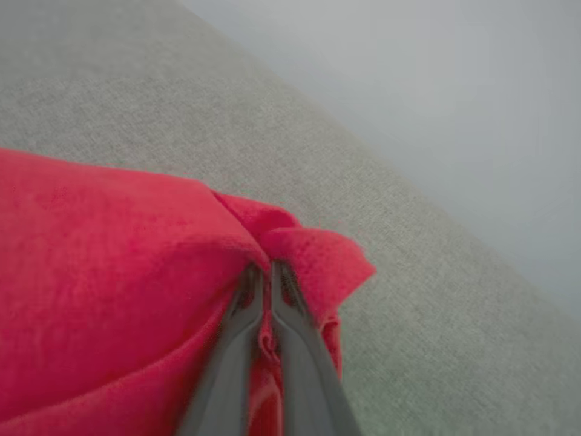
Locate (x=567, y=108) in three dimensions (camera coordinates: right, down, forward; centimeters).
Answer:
(21.4, -8.5, 24.3)

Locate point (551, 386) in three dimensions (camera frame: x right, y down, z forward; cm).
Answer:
(16.5, 10.6, 19.7)

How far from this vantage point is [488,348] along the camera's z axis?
0.648ft

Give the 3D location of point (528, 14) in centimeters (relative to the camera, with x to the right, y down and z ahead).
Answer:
(17.1, -14.6, 22.1)

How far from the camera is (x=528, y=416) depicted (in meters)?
0.182

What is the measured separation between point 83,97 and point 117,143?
5.5cm

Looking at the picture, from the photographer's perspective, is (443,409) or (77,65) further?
(77,65)

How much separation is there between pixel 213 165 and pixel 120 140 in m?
0.066

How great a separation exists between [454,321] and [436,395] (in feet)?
0.158

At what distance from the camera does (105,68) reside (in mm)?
217

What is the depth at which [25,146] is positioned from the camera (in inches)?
6.86

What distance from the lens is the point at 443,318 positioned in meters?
0.199

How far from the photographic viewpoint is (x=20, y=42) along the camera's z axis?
0.728 feet

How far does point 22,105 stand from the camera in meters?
0.190

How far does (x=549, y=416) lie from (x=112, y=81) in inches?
14.60

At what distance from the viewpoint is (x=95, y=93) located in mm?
210

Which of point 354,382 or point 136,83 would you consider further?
point 136,83

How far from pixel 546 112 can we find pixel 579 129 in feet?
0.088

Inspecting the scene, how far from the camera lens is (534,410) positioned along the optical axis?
0.609 feet

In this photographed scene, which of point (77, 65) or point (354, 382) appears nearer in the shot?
point (354, 382)

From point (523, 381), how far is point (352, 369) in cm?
11.6
